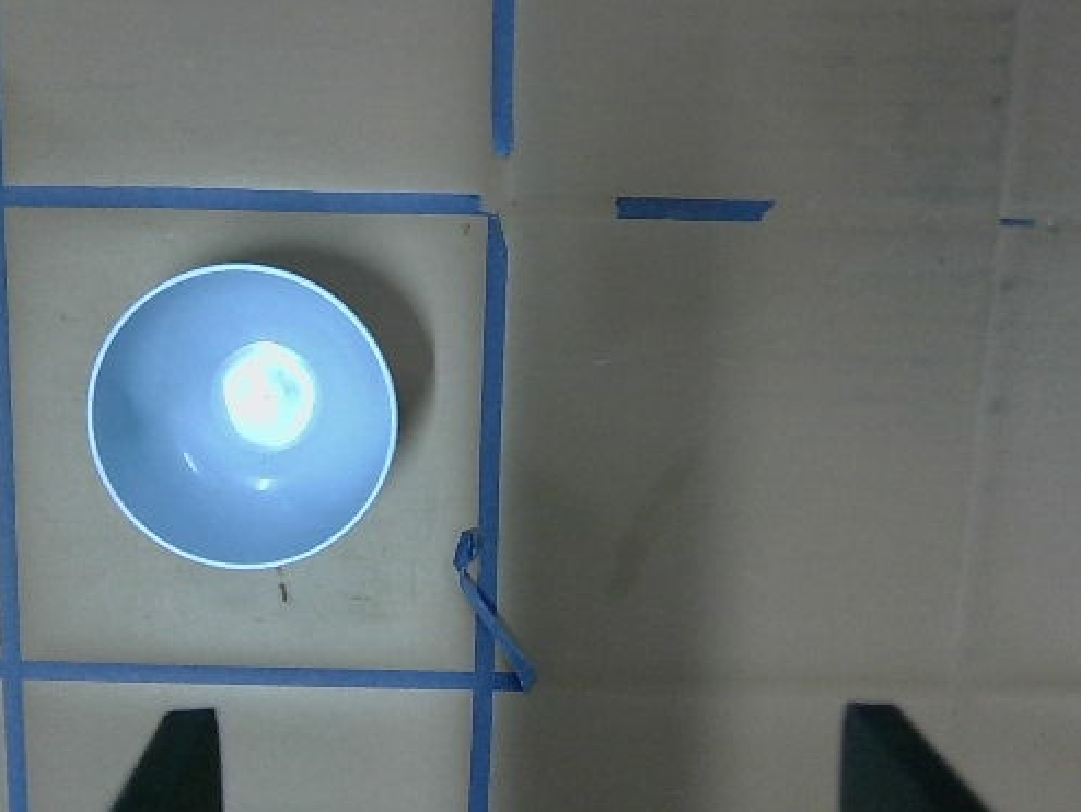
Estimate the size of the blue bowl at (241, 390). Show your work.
Physical size ~ 13.6 cm
Opposite edges: (88, 416), (397, 416)
Apparent size = 397 - 88 = 309 px
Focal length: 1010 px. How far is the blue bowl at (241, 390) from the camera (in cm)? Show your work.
Distance from the camera = focal length * physical size / apparent size = 1010 * 13.6 / 309 = 44.5 cm
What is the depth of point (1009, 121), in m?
0.47
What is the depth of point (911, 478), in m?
0.50
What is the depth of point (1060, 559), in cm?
50.1
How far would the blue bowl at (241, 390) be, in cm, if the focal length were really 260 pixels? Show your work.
Distance from the camera = focal length * physical size / apparent size = 260 * 13.6 / 309 = 11.4 cm
